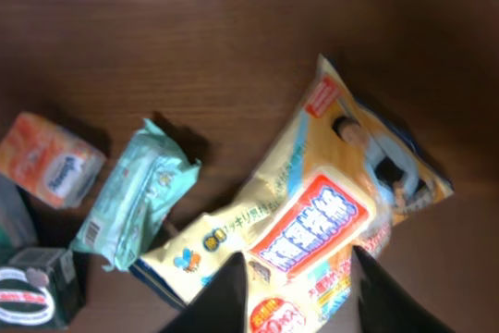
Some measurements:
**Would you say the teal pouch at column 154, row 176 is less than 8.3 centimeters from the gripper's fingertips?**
No

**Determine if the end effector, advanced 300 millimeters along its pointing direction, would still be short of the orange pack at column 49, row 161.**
No

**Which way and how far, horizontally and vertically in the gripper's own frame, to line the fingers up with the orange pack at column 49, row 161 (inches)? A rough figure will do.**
It's 8 inches to the left and 1 inch down.

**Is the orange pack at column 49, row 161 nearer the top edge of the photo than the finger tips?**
Yes.

